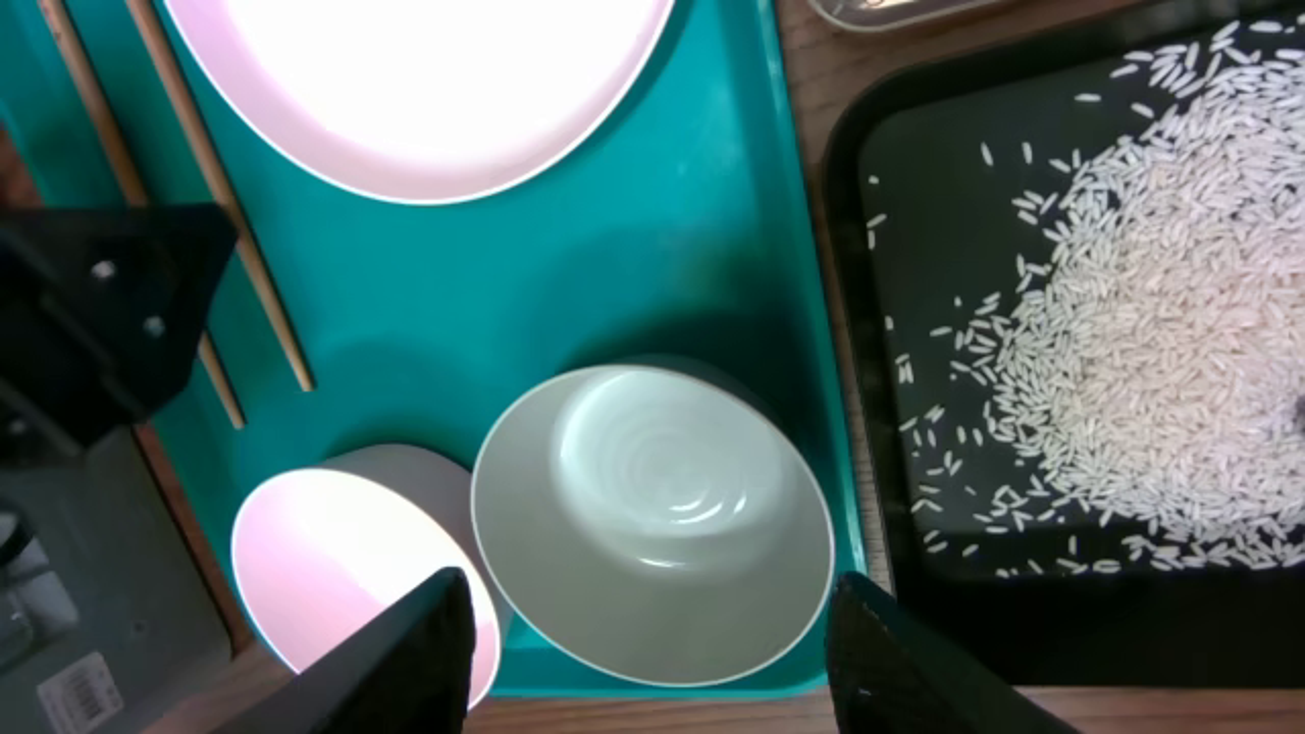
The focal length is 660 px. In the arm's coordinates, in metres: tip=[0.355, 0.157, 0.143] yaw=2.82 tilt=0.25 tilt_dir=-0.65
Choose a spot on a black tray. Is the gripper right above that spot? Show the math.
Black tray: at (1138, 628)
Going straight down, the gripper lands at: (748, 325)
Offset right in the image ≈ 0.140 m
Offset up in the image ≈ -0.097 m
Image right, in the arm's axes = (cos(yaw), sin(yaw)) = (cos(2.82), sin(2.82)) = (-0.949, 0.316)
Image up, in the arm's axes = (-sin(yaw), cos(yaw)) = (-0.316, -0.949)
Move = offset right × image right + offset up × image up = 0.140 × (-0.949, 0.316) + (-0.097) × (-0.316, -0.949) = (-0.102, 0.136) m
Goal = tip + move = (0.355, 0.157) + (-0.102, 0.136) = (0.253, 0.293) m
Distance to move = √((-0.102)² + 0.136²) = 0.170 m
Lined up (within 0.02 m)? 0.170 ≥ 0.02, so no
